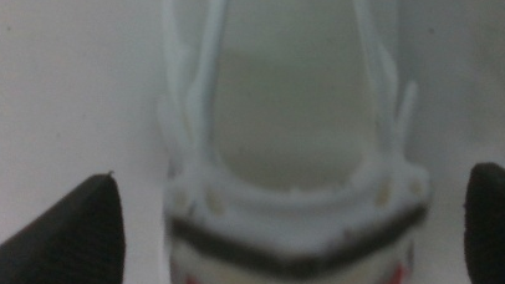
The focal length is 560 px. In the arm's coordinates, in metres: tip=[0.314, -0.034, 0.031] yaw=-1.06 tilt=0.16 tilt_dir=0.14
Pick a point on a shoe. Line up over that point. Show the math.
Shoe: pixel (287, 80)
Where the gripper would land: (298, 205)
Error right in the picture ~ 0.000 m
Error up in the picture ~ 0.023 m
Picture right, in the arm's axes = (cos(yaw), sin(yaw)) = (cos(-1.06), sin(-1.06)) = (0.489, -0.872)
Picture up, in the arm's axes = (-sin(yaw), cos(yaw)) = (0.872, 0.489)
Move = error right * picture right + error up * picture up = 0.000 * (0.489, -0.872) + 0.023 * (0.872, 0.489) = (0.020, 0.011) m
New position = tip + move = (0.314, -0.034) + (0.020, 0.011) = (0.334, -0.023) m
Distance to move = sqrt(0.020**2 + 0.011**2) = 0.023 m
Lined up before moving (within 0.02 m)? 0.023 >= 0.02, so no
